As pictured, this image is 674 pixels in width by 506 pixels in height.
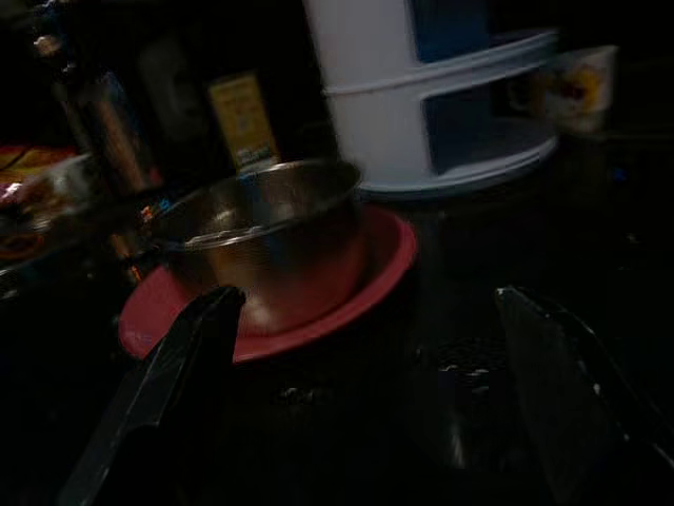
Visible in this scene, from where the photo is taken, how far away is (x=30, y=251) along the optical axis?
0.50 m

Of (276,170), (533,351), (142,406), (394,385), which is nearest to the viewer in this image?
(142,406)

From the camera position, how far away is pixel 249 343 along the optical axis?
238mm

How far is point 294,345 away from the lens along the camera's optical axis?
21.8 cm

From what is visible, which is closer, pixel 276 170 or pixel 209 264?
pixel 209 264

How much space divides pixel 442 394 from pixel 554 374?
11.8cm

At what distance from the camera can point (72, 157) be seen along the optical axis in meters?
0.74

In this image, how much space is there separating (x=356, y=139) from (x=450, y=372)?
0.936 ft

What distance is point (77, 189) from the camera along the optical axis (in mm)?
693

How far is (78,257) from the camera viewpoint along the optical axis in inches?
19.70

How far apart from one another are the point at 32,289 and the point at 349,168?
36.9 centimetres

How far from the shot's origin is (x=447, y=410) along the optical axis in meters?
0.18

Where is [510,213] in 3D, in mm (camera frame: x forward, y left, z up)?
(340, -135, 27)

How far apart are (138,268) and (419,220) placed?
0.918ft

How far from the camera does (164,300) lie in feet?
1.02

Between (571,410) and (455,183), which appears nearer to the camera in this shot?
(571,410)

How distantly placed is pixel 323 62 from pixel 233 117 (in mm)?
204

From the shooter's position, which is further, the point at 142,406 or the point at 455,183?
the point at 455,183

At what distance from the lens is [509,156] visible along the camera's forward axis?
0.41 m

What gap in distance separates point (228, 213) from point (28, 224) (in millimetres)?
421

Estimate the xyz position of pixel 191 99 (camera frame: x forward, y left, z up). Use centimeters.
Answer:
(54.5, 19.1, 18.9)

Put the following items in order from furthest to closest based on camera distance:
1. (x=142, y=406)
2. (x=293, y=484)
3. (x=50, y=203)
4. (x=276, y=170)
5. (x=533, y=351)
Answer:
1. (x=50, y=203)
2. (x=276, y=170)
3. (x=293, y=484)
4. (x=533, y=351)
5. (x=142, y=406)

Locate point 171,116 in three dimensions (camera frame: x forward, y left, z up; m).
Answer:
(0.523, 0.208, 0.161)
